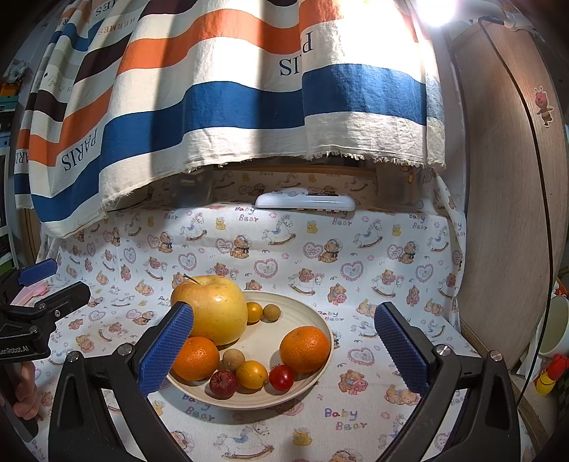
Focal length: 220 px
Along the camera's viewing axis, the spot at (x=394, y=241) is 0.307 meters out.
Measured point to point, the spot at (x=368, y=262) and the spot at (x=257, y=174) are 0.271 meters apart.
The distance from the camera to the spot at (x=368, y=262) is 0.320 meters.
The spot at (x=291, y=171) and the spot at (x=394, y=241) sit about 0.244 meters from each other.
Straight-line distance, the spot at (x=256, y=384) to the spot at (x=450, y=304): 0.336 meters.
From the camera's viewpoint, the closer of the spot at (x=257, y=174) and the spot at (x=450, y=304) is the spot at (x=450, y=304).
